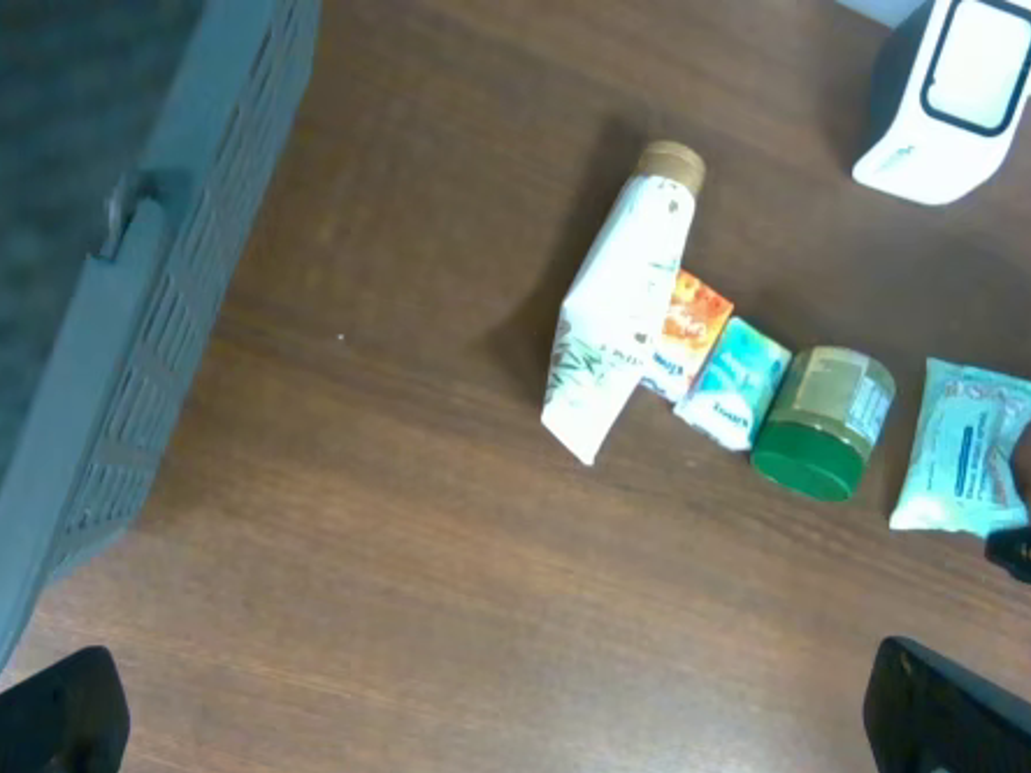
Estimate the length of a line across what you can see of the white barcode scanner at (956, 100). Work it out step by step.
Actual span ~ 10.1 cm
Edge pixels: (874, 81), (1021, 115)
Span in pixels = sqrt((1021 - 874)**2 + (115 - 81)**2) = 151 px
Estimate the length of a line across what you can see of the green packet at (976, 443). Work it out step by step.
Actual span ~ 12.3 cm
Edge pixels: (957, 531), (993, 372)
Span in pixels = sqrt((993 - 957)**2 + (531 - 372)**2) = 163 px
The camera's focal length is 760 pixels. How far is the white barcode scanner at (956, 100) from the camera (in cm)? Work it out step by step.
Distance from the camera = focal length * actual span / span in pixels = 760 * 10.1 / 151 = 50.8 cm
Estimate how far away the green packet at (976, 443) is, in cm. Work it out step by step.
Distance from the camera = focal length * actual span / span in pixels = 760 * 12.3 / 163 = 57.3 cm
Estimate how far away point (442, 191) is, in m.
0.50
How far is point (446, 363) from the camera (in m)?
0.48
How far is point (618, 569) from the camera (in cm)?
49.0
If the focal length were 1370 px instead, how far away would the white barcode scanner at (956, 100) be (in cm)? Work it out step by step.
Distance from the camera = focal length * actual span / span in pixels = 1370 * 10.1 / 151 = 91.6 cm
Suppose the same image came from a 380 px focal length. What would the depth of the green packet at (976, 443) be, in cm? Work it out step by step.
Distance from the camera = focal length * actual span / span in pixels = 380 * 12.3 / 163 = 28.7 cm
